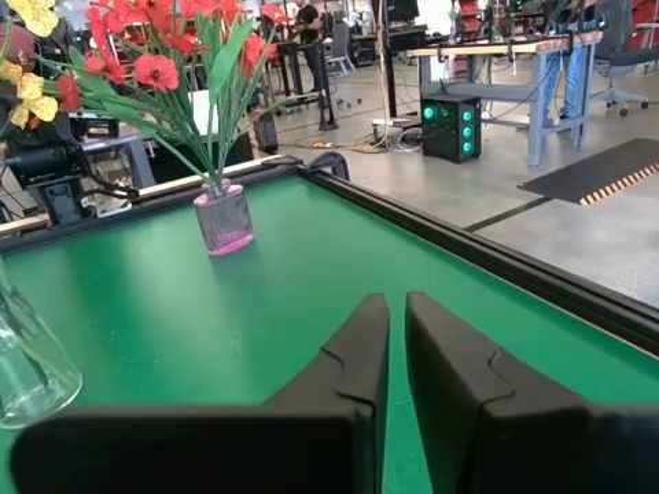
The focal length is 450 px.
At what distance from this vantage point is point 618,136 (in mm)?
3445

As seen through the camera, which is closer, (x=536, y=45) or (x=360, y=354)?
(x=360, y=354)

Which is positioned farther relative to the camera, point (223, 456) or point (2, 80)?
point (2, 80)

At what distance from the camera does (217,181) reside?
1.701ft

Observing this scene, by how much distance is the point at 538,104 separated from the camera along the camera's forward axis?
306.3 cm

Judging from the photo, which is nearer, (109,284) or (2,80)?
(2,80)

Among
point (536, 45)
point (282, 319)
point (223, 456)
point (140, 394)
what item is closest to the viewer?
point (223, 456)

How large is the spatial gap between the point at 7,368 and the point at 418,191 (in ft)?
9.517

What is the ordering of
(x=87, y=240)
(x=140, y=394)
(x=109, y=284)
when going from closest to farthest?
(x=140, y=394) < (x=109, y=284) < (x=87, y=240)

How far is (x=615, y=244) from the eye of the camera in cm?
203.5

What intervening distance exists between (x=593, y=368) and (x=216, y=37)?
15.86 inches

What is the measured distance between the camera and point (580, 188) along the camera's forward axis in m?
2.668

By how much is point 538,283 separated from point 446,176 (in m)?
2.985

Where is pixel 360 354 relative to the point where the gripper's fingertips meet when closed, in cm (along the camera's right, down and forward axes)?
(-1.0, 0.0, -3.5)

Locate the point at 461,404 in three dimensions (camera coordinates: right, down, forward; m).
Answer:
(0.020, 0.024, 0.068)

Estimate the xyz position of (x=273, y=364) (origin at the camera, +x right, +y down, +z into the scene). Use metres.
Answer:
(-0.042, 0.091, 0.347)

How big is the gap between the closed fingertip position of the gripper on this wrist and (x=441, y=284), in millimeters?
316

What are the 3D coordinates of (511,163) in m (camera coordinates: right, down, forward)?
(1.359, -0.619, 3.253)

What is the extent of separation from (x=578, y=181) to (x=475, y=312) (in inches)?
112.06

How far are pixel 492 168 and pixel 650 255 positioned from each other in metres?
1.504

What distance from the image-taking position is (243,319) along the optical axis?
40.9 centimetres

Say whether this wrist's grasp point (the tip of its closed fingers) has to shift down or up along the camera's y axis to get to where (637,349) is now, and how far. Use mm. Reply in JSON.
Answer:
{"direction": "down", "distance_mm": 53}

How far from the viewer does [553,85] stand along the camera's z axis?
307.9cm

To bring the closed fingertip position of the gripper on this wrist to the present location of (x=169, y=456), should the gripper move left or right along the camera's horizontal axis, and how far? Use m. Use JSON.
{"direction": "left", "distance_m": 0.028}

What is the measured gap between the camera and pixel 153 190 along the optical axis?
79.4 centimetres

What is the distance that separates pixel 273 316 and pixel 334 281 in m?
0.074

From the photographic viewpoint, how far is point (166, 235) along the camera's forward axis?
629 mm
